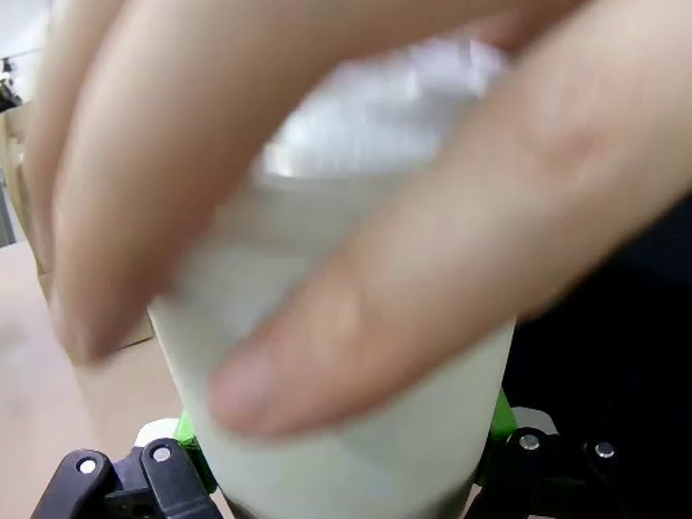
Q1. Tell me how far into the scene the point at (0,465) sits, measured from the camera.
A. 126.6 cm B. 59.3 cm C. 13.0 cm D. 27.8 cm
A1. D.

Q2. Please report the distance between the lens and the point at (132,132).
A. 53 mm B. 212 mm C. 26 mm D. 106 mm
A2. A.

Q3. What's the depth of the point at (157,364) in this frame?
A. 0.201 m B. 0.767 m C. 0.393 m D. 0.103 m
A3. C.

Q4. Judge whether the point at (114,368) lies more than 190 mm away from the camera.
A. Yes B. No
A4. A.

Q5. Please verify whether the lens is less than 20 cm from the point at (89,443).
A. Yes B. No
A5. B.

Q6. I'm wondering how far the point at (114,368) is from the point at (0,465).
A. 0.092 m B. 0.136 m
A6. B.

